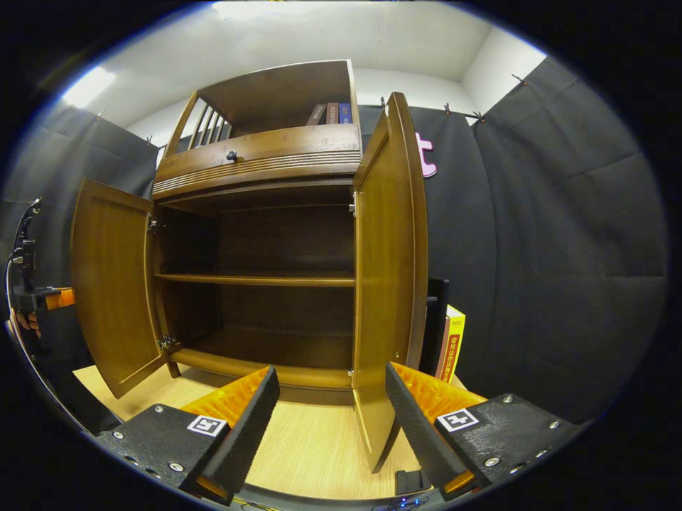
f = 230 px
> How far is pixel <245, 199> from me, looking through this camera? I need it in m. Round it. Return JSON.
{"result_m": 0.59}
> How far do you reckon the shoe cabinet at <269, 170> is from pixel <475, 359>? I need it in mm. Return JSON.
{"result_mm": 1260}
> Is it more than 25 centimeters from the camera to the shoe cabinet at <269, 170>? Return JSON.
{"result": true}
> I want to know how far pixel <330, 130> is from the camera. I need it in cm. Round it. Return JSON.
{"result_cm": 46}
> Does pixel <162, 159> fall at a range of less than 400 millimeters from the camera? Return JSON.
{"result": false}
